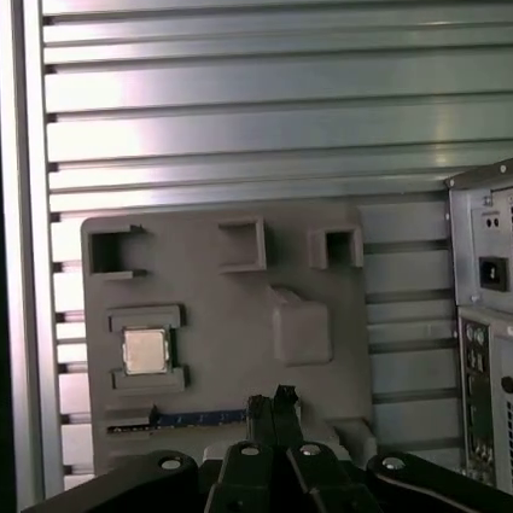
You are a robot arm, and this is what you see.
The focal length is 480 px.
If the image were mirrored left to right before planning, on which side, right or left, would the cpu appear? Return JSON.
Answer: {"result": "right"}
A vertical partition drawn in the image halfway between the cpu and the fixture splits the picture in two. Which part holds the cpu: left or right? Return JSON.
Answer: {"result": "left"}
